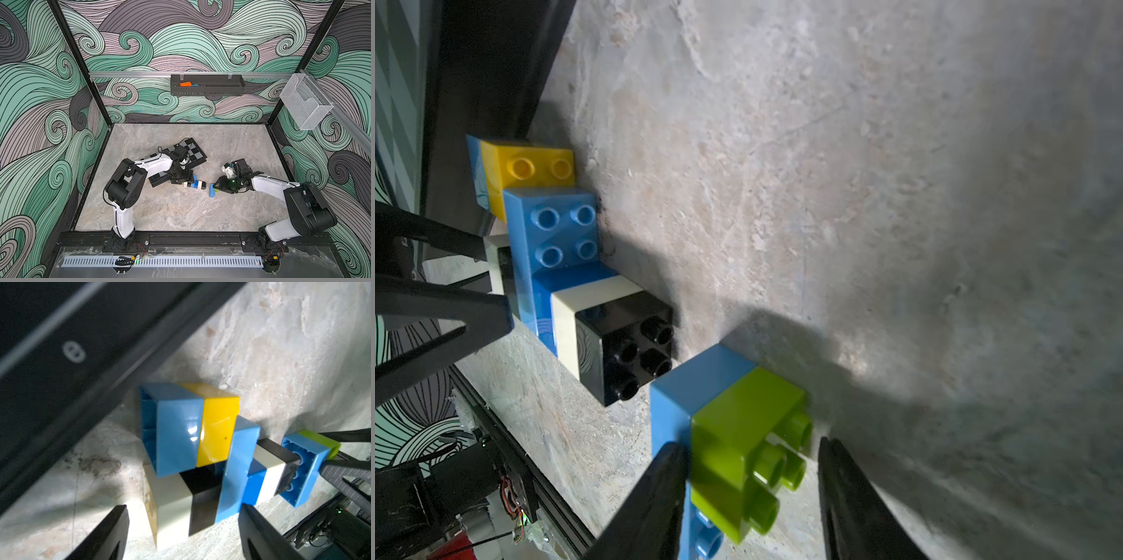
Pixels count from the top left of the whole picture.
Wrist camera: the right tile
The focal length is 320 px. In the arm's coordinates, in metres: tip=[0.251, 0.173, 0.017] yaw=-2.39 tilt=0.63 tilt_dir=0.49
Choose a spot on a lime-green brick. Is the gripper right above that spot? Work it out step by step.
Lime-green brick: pixel (739, 436)
Going straight down, the gripper lands at: (748, 456)
Error right in the image ≈ 0.002 m
Error up in the image ≈ 0.014 m
Image right, in the arm's axes = (cos(yaw), sin(yaw)) = (cos(-2.39), sin(-2.39)) = (-0.731, -0.683)
Image up, in the arm's axes = (-sin(yaw), cos(yaw)) = (0.683, -0.731)
Move = error right × image right + error up × image up = 0.002 × (-0.731, -0.683) + 0.014 × (0.683, -0.731) = (0.008, -0.012) m
New position = tip + move = (0.251, 0.173) + (0.008, -0.012) = (0.259, 0.161) m
Length of the move = √(0.008² + (-0.012)²) = 0.014 m
Lined up (within 0.02 m)? 0.014 < 0.02, so yes
